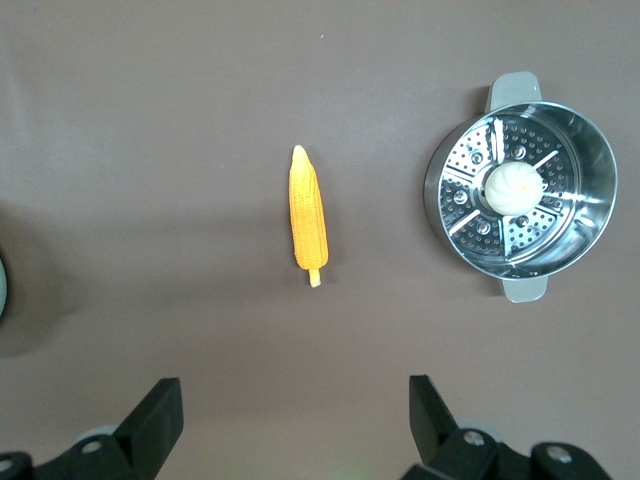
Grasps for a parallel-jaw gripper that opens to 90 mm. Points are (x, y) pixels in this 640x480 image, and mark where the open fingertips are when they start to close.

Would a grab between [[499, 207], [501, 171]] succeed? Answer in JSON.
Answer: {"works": false, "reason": "too_narrow"}

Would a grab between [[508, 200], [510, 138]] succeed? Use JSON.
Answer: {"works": false, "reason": "finger_hits_object"}

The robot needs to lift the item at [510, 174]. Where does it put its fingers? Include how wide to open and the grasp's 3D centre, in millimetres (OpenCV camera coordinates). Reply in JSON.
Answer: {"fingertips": [[504, 219], [515, 157]], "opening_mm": 90, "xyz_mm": [274, -77, 561]}

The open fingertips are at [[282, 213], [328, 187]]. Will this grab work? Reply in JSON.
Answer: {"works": true}

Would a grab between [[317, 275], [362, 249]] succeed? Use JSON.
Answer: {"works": false, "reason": "finger_hits_object"}

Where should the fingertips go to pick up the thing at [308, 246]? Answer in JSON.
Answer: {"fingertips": [[285, 219], [330, 215]]}

